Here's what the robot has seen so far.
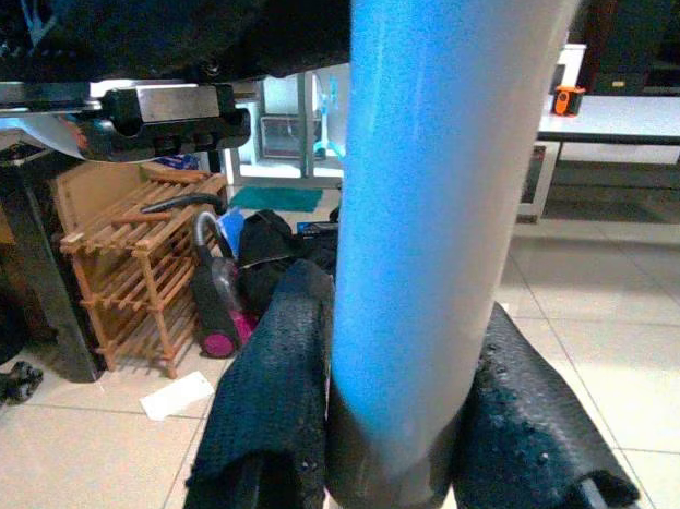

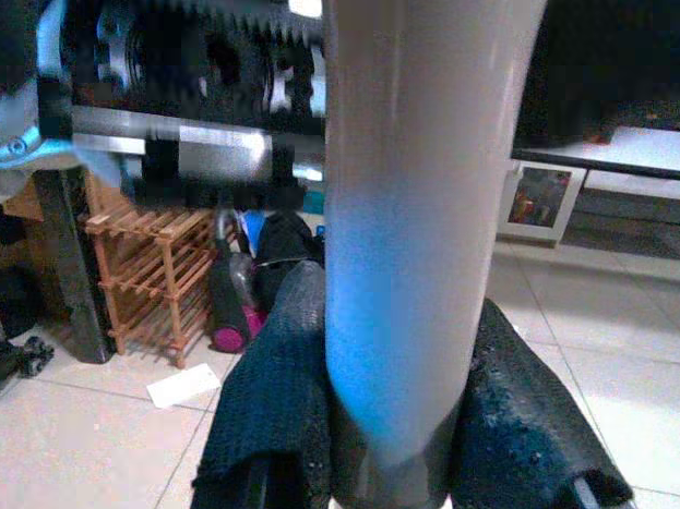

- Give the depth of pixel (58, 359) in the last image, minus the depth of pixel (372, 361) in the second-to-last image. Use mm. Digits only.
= 1123
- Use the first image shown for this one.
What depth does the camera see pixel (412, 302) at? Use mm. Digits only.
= 57
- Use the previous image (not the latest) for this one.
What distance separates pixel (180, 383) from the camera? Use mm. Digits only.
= 1163
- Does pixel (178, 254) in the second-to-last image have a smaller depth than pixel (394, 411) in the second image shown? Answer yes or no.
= no
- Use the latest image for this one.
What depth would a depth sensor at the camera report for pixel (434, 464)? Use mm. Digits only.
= 67
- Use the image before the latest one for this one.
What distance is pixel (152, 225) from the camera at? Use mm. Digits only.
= 1133
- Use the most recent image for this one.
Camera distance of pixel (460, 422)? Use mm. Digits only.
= 65
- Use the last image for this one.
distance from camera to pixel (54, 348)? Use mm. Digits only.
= 1225
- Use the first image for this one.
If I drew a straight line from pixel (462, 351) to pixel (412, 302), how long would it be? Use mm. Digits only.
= 11
